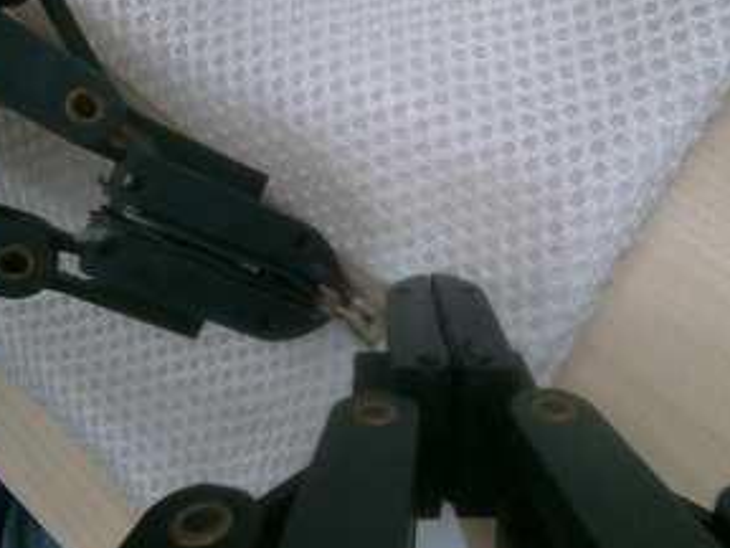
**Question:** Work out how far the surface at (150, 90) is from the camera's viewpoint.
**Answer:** Close to 0.130 metres.

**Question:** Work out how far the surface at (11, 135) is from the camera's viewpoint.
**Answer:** Close to 0.134 metres.

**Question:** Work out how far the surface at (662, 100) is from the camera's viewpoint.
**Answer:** Close to 0.100 metres.

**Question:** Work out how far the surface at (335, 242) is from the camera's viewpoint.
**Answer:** Close to 0.116 metres.

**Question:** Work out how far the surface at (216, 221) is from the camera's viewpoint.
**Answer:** Close to 0.091 metres.

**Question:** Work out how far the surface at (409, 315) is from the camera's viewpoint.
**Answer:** Close to 0.080 metres.

